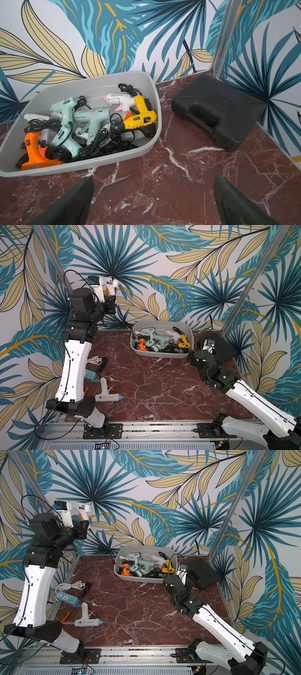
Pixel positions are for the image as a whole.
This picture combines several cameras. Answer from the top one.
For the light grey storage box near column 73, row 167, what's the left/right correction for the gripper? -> left 19.4 cm
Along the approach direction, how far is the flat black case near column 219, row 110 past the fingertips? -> 28.3 cm
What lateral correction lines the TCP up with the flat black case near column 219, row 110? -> right 20.0 cm
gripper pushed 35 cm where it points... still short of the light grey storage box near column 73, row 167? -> no
